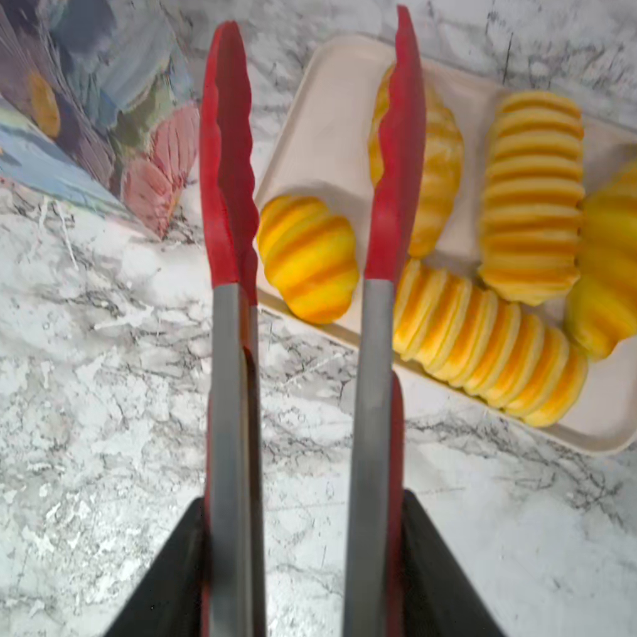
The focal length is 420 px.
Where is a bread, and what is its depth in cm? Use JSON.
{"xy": [529, 197], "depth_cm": 28.6}
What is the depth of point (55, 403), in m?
0.321
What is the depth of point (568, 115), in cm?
29.4
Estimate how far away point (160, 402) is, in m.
0.317
